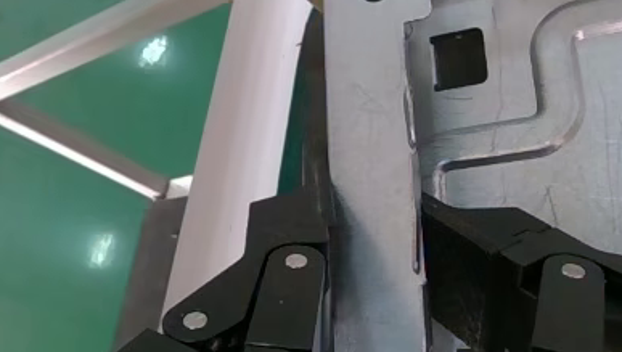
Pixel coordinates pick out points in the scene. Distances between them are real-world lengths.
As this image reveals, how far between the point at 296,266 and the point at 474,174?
77 millimetres

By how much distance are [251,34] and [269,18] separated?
0.013 metres

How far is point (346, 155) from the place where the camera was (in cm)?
15.7

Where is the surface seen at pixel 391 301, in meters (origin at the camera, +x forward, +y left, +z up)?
(0.143, -0.016, -0.026)

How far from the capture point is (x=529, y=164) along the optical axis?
0.178m

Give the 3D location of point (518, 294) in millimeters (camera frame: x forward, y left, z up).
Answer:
(124, -36, -21)

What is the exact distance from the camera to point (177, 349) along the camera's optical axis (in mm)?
102

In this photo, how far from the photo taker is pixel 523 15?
19.1 cm

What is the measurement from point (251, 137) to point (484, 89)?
15.2 centimetres

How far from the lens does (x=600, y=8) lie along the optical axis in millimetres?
184

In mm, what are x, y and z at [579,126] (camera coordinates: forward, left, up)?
(176, -67, 13)

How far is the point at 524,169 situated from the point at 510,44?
3.6cm

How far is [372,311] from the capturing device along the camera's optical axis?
0.144 m

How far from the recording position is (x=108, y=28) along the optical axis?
0.627 metres

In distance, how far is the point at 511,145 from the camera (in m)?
0.181

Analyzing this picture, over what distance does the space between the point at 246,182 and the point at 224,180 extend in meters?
0.018

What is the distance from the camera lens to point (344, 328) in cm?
14.5
